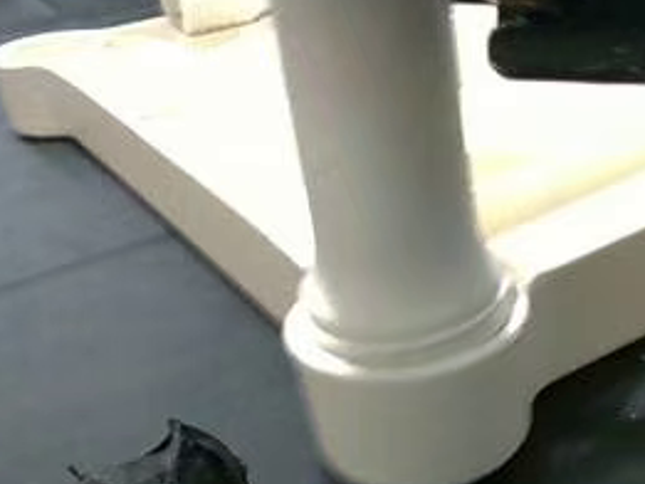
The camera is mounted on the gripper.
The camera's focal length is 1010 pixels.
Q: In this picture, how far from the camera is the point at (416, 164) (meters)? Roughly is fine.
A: 0.19 meters
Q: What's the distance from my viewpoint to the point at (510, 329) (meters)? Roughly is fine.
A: 0.22 meters
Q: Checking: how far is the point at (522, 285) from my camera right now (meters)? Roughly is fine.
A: 0.23 meters
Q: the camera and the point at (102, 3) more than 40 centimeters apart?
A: yes
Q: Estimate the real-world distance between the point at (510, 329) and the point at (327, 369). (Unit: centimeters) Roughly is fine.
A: 4 centimeters
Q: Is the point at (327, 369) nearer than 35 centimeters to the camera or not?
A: yes
